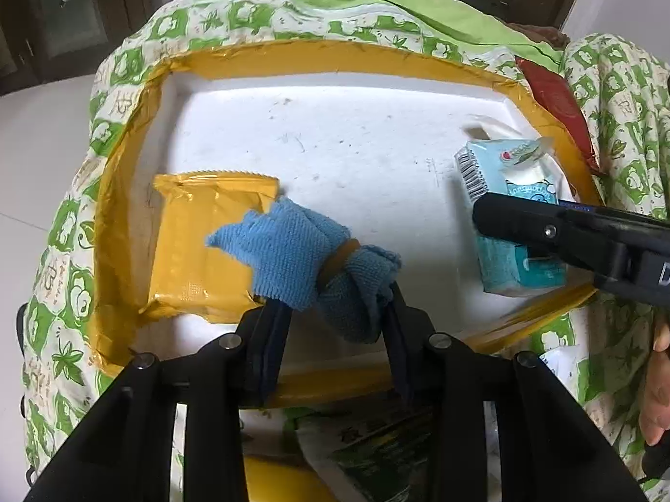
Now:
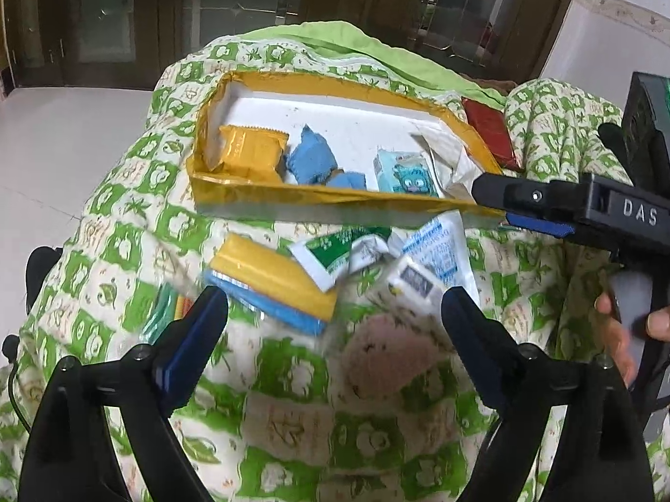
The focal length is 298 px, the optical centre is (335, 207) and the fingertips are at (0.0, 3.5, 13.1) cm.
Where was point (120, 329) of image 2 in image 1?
out of view
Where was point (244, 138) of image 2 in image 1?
[188, 210]
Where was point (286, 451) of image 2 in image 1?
out of view
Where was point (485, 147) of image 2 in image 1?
[575, 147]
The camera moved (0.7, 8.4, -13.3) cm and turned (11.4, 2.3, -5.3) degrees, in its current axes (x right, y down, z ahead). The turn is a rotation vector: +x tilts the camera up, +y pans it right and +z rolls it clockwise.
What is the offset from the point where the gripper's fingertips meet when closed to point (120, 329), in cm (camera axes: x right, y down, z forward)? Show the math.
Same point in image 1: out of view, so can't triangulate
Depth by eye ~ 14.1 cm
Right of the camera ~ -13.7 cm
Down from the camera ~ 7.8 cm
Offset = (right, down, depth) - fingertips = (-13.7, 7.8, 14.1) - (0.0, 3.5, 13.1) = (-13.7, 4.3, 1.0) cm
Would the fingertips close on that exact spot? no
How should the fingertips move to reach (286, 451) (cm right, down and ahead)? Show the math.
Same point in image 1: out of view, so can't triangulate
Depth by eye ~ 11.6 cm
Right of the camera ~ -2.6 cm
Down from the camera ~ 12.9 cm
Offset = (right, down, depth) - fingertips = (-2.6, 12.9, 11.6) - (0.0, 3.5, 13.1) = (-2.6, 9.4, -1.5) cm
Would the fingertips close on that exact spot? no
